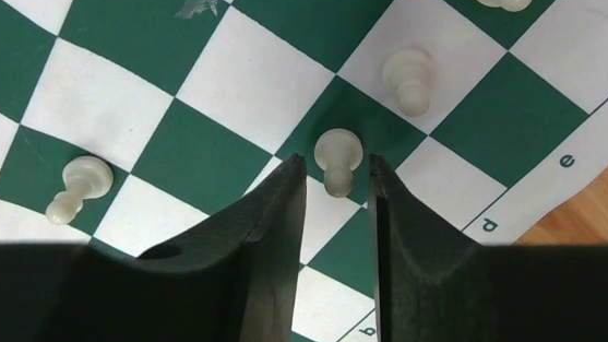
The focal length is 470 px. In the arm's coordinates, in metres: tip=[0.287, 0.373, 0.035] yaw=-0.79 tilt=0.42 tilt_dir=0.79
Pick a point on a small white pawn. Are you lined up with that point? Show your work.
Small white pawn: at (87, 172)
Where the gripper would land: (336, 165)
Offset right in the picture ≈ -0.085 m
Offset up in the picture ≈ -0.006 m
Picture right, in the arm's axes = (cos(yaw), sin(yaw)) = (cos(-0.79), sin(-0.79)) = (0.704, -0.710)
Picture up, in the arm's axes = (-sin(yaw), cos(yaw)) = (0.710, 0.704)
Move = offset right × picture right + offset up × picture up = -0.085 × (0.704, -0.710) + (-0.006) × (0.710, 0.704) = (-0.064, 0.056) m
New position = tip + move = (0.287, 0.373) + (-0.064, 0.056) = (0.223, 0.429) m
Distance to move = √((-0.064)² + 0.056²) = 0.085 m
Lined up (within 0.02 m)? 0.085 ≥ 0.02, so no
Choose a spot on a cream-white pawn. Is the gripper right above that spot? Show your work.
Cream-white pawn: at (408, 63)
Where the gripper would land: (336, 165)
Offset right in the picture ≈ 0.021 m
Offset up in the picture ≈ 0.034 m
Picture right, in the arm's axes = (cos(yaw), sin(yaw)) = (cos(-0.79), sin(-0.79)) = (0.704, -0.710)
Picture up, in the arm's axes = (-sin(yaw), cos(yaw)) = (0.710, 0.704)
Move = offset right × picture right + offset up × picture up = 0.021 × (0.704, -0.710) + 0.034 × (0.710, 0.704) = (0.039, 0.009) m
New position = tip + move = (0.287, 0.373) + (0.039, 0.009) = (0.326, 0.382) m
Distance to move = √(0.039² + 0.009²) = 0.040 m
Lined up (within 0.02 m)? 0.040 ≥ 0.02, so no
